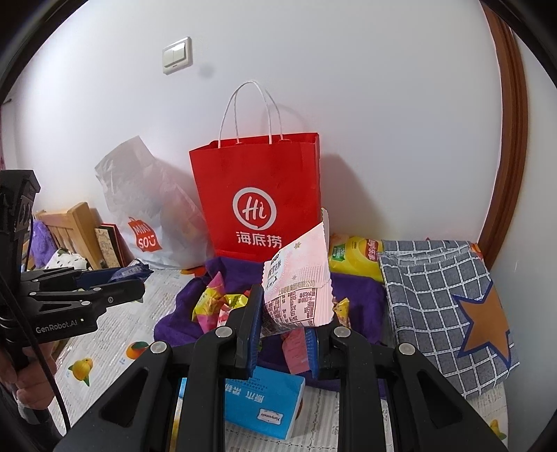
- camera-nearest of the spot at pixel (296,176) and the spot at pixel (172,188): the spot at pixel (296,176)
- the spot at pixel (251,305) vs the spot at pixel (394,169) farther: the spot at pixel (394,169)
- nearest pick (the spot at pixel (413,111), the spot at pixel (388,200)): the spot at pixel (413,111)
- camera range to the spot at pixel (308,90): 13.7 inches
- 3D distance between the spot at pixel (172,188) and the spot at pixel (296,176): 10.8 inches
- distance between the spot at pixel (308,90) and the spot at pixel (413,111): 8.4 inches
